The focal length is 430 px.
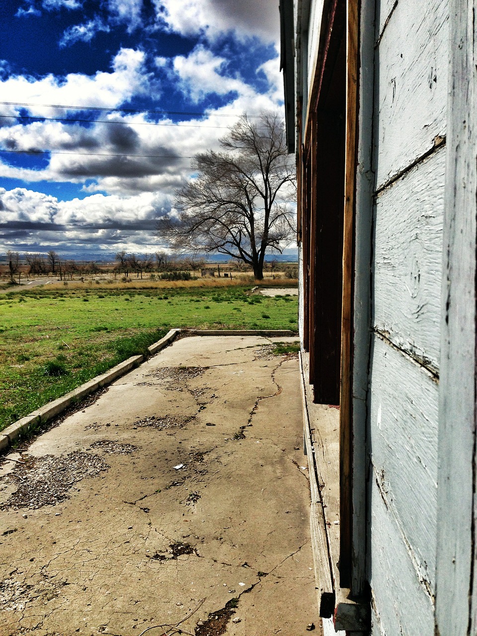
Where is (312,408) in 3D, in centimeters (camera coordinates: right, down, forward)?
(43, 52, 246)

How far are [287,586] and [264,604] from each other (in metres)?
0.17

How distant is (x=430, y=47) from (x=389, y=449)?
59cm

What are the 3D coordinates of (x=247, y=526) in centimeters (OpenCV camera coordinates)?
(5, 120, 247)

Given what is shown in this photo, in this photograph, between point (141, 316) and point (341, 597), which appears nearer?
point (341, 597)

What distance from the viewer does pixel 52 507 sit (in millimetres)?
2738

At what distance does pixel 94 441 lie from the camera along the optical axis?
3.72 metres

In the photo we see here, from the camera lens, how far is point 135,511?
2658 mm

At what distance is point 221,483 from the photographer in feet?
9.69

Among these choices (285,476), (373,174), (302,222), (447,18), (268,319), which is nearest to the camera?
(447,18)

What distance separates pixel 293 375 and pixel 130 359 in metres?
2.53

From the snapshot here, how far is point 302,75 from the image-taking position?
3.68 metres

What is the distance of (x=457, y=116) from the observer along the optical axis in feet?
1.27

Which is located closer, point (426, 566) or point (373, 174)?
point (426, 566)

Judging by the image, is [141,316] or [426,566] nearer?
[426,566]

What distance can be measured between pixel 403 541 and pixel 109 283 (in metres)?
35.5

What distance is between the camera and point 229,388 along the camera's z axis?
204 inches

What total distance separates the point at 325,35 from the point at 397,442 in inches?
61.8

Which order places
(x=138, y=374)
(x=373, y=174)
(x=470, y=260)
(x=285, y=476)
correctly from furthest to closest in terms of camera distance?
(x=138, y=374), (x=285, y=476), (x=373, y=174), (x=470, y=260)

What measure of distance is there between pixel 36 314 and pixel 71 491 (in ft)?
43.5

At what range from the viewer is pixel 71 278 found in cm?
5859

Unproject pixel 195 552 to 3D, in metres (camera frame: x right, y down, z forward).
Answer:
(-0.23, 1.24, 2.27)

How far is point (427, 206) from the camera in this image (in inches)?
21.3
